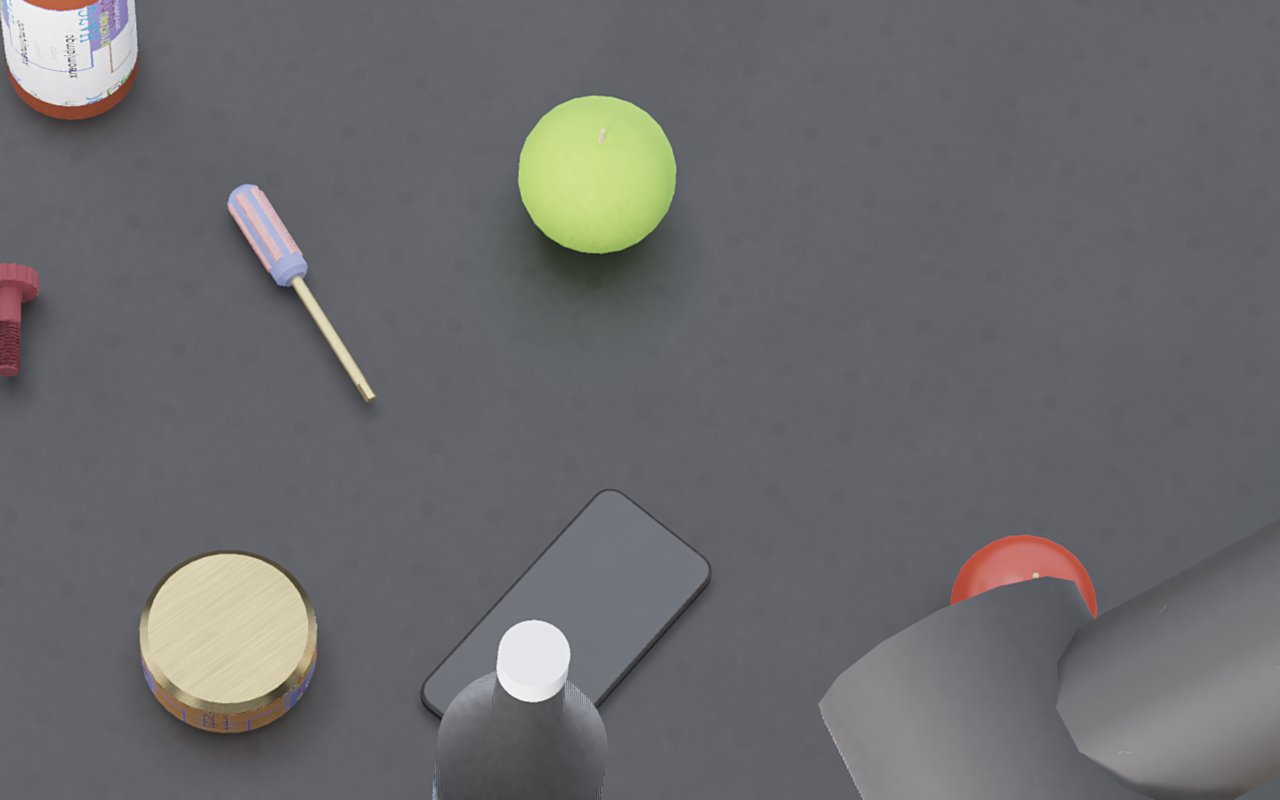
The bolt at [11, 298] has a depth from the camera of 2.29 m.
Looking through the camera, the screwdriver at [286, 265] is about 2.31 m away.
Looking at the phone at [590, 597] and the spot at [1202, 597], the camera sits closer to the spot at [1202, 597].
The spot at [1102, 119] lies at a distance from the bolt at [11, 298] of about 0.57 m.
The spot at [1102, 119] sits 2.40 m from the camera.
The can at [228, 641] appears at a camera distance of 2.21 m.
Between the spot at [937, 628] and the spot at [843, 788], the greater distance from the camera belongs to the spot at [843, 788].
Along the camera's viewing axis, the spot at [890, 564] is 2.29 m out.
